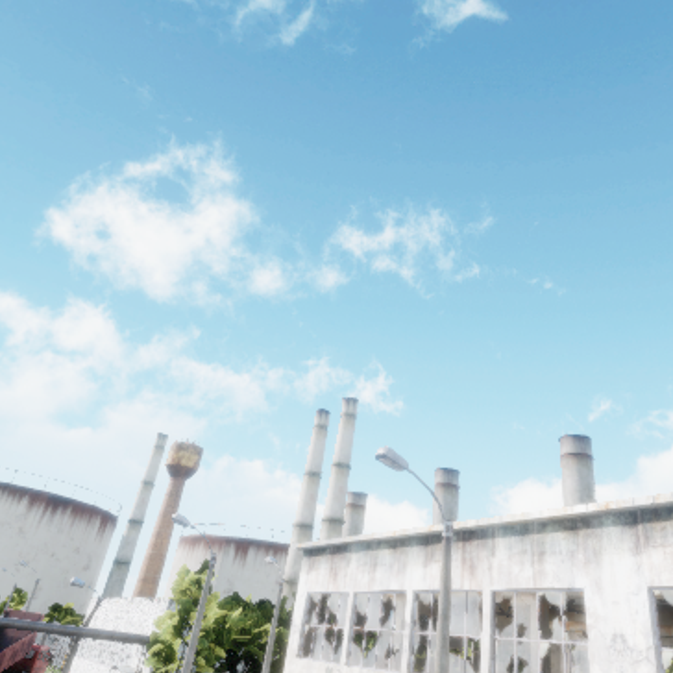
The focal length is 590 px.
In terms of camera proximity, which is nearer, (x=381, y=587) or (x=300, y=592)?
(x=381, y=587)

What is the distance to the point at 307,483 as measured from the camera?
258 feet

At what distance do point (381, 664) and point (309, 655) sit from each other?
415 centimetres

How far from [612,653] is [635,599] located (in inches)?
57.7

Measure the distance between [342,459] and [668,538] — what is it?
59.6m

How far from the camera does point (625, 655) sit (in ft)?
50.9

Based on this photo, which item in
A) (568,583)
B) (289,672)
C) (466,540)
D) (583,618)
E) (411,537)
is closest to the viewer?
(568,583)

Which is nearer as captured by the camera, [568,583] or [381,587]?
[568,583]

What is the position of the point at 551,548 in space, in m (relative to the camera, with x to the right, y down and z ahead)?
(6.69, 6.35, 18.44)

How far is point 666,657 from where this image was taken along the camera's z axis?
4095cm

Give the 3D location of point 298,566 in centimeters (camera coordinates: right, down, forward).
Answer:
(-381, 2662, 7426)

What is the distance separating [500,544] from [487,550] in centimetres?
62

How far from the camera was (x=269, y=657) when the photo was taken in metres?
35.3

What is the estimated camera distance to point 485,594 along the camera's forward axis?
2020 centimetres

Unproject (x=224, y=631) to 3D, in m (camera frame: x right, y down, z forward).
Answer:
(-7.07, 19.38, 43.13)

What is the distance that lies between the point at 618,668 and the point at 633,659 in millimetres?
511

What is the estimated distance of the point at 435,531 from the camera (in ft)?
74.9

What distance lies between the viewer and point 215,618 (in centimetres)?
4436

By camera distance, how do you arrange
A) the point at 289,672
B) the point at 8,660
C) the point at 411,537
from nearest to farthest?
1. the point at 411,537
2. the point at 289,672
3. the point at 8,660

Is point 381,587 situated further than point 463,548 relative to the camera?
Yes

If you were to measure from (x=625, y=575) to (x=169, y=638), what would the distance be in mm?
35627

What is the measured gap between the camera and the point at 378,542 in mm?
26294

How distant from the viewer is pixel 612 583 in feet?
53.7
